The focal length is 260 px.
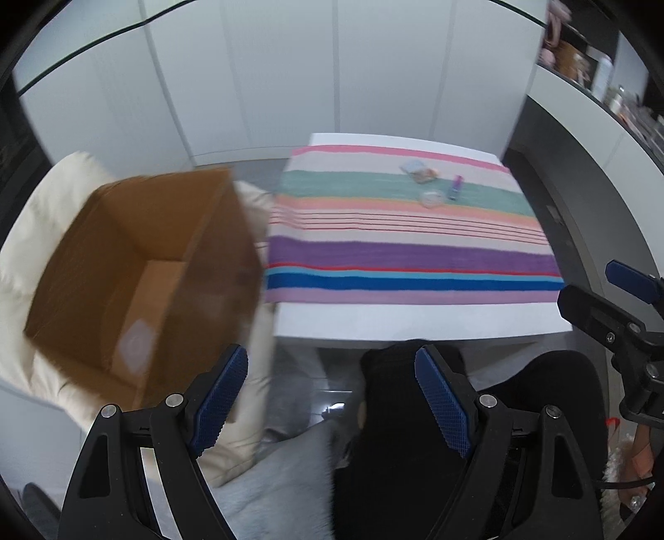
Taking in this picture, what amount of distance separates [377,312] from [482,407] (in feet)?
0.949

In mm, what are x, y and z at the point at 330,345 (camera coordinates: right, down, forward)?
(0, 92, 359)

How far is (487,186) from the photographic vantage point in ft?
1.639

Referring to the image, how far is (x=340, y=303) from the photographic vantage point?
0.364 m

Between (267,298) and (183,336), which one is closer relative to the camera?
(183,336)

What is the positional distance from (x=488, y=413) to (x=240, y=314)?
32.0 centimetres

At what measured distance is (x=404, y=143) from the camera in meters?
0.578

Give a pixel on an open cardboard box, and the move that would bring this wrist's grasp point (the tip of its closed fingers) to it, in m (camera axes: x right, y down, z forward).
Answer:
[141, 266], offset (-0.401, -0.066, 0.304)

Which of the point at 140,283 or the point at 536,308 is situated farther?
the point at 140,283

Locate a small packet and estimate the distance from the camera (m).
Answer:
[419,171], 0.498 m

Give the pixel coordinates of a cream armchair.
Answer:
(37, 233)

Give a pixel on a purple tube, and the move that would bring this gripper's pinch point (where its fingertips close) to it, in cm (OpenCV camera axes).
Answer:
[455, 187], offset (25.4, -22.4, 31.5)

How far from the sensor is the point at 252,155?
1274 millimetres

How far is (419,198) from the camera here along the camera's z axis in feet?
1.538

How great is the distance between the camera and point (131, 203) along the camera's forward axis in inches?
11.95

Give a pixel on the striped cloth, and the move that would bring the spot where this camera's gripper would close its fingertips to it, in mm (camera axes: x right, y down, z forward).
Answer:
(399, 249), offset (113, -86, 277)

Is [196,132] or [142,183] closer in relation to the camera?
[142,183]

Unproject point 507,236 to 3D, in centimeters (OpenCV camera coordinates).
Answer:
(36.1, -9.2, 42.3)

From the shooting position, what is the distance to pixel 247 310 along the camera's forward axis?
0.357m

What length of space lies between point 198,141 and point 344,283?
4.528ft

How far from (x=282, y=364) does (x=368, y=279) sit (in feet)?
1.720

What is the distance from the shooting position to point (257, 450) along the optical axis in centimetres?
32.4

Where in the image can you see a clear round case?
[433, 198]
